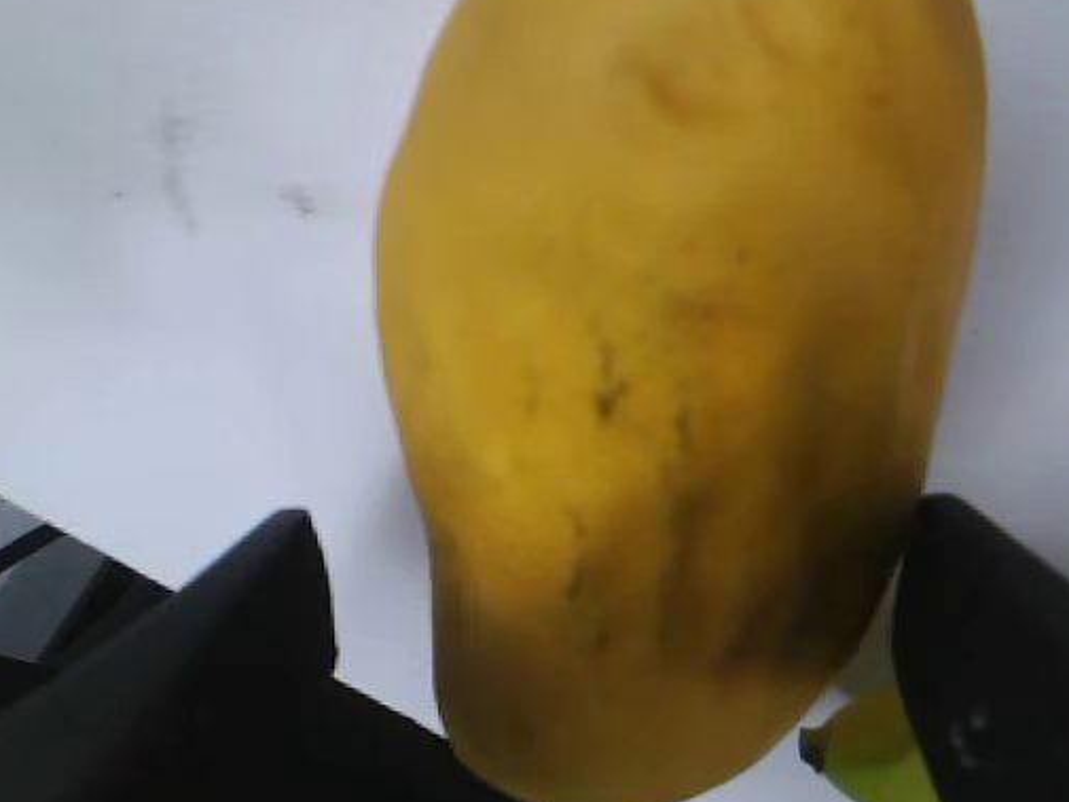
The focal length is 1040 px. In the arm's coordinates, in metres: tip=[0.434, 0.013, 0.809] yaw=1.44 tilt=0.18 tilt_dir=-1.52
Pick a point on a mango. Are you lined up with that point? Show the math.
Mango: at (686, 326)
Where the gripper would land: (616, 590)
Error right in the picture ≈ 0.008 m
Error up in the picture ≈ 0.039 m
Picture right, in the arm's axes = (cos(yaw), sin(yaw)) = (cos(1.44), sin(1.44)) = (0.130, 0.991)
Picture up, in the arm's axes = (-sin(yaw), cos(yaw)) = (-0.991, 0.130)
Move = error right · picture right + error up · picture up = 0.008 · (0.130, 0.991) + 0.039 · (-0.991, 0.130) = (-0.038, 0.013) m
New position = tip + move = (0.434, 0.013) + (-0.038, 0.013) = (0.396, 0.026) m
Length of the move = √((-0.038)² + 0.013²) = 0.040 m
Lined up (within 0.02 m)? 0.040 ≥ 0.02, so no
